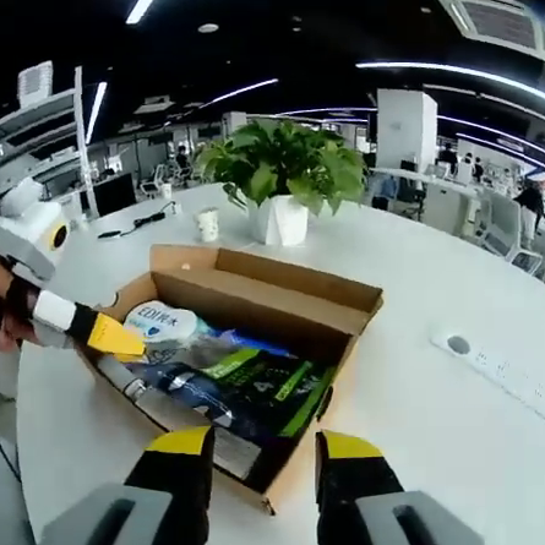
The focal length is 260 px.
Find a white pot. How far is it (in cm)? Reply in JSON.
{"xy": [278, 222], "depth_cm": 55.5}
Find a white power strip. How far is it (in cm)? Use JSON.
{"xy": [463, 350], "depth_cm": 29.1}
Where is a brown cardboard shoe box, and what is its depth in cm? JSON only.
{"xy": [216, 287], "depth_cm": 29.9}
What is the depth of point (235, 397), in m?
0.168
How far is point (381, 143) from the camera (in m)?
4.108
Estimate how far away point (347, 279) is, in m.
0.359
